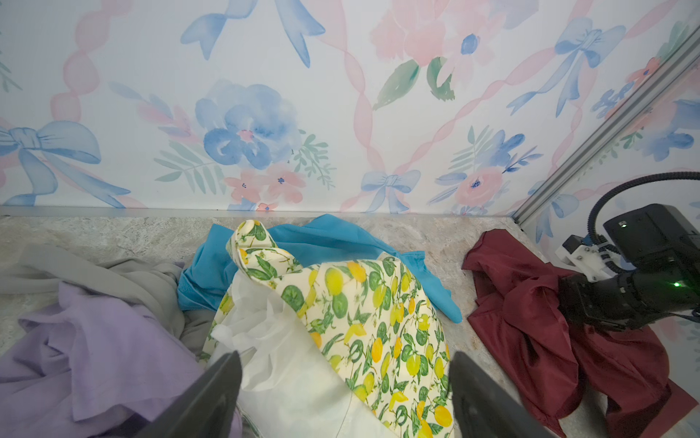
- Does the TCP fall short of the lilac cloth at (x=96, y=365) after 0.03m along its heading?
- Yes
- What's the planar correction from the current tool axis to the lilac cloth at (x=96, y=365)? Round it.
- The gripper should go 20cm to the left and 10cm down.
